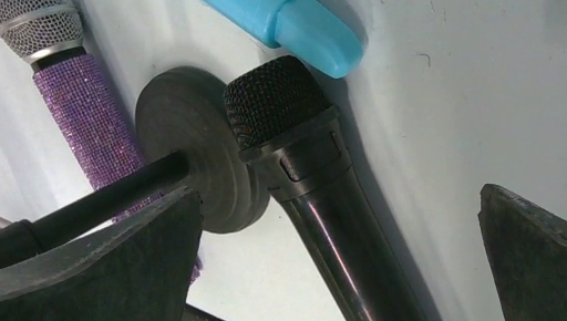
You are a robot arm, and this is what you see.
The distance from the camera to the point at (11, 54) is 46.0 centimetres.
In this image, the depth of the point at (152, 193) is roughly 30.2 centimetres.
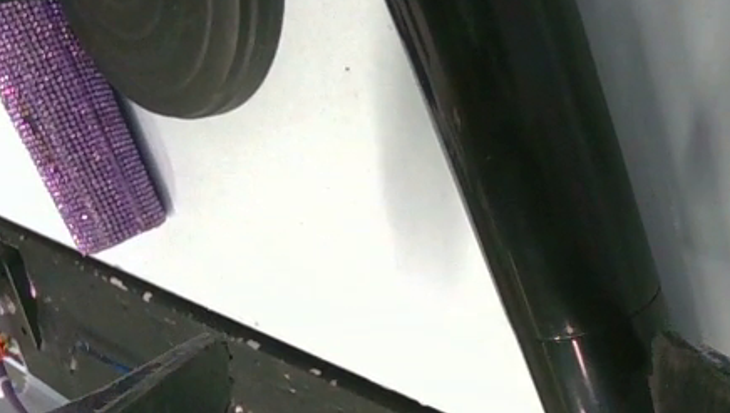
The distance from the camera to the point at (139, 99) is 26.7 centimetres.
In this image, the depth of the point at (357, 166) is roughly 22.6 centimetres.
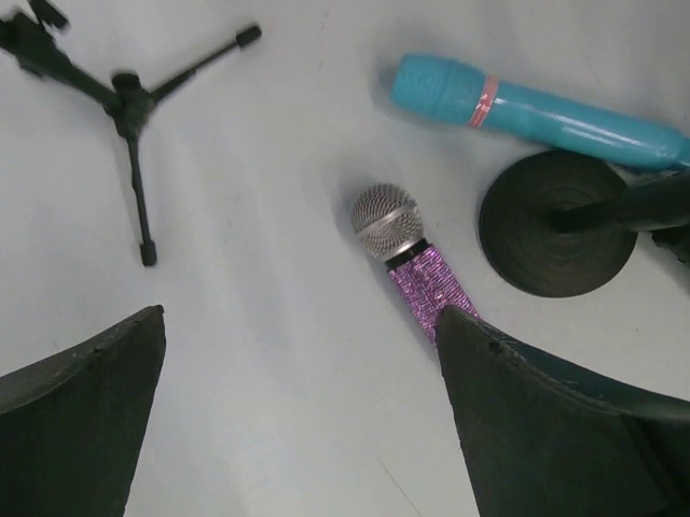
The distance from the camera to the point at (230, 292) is 37.8 centimetres.
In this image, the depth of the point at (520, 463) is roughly 9.6 centimetres.
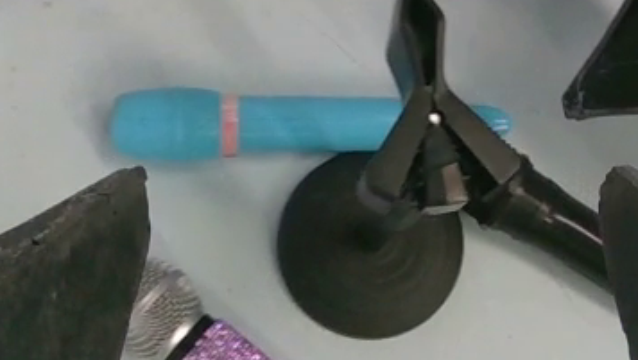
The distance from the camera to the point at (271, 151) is 45.8 centimetres.
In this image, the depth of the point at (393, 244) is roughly 45.1 centimetres.
